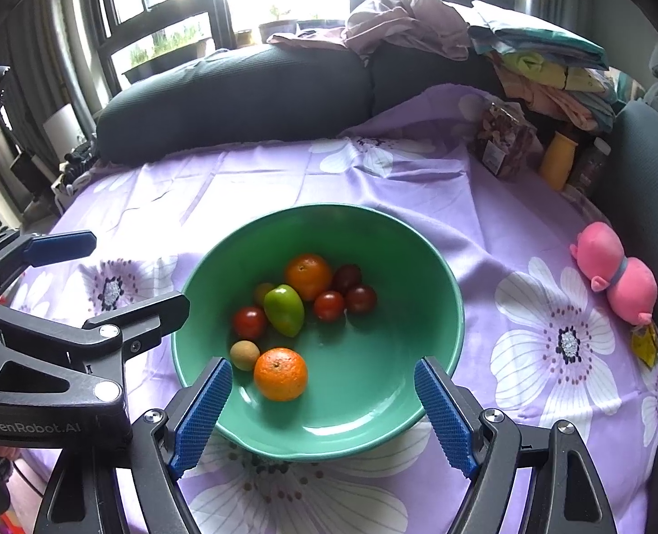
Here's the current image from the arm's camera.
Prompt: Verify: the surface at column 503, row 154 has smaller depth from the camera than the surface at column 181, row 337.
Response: no

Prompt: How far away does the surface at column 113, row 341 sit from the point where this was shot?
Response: 6.5 cm

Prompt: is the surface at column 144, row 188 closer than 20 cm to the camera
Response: no

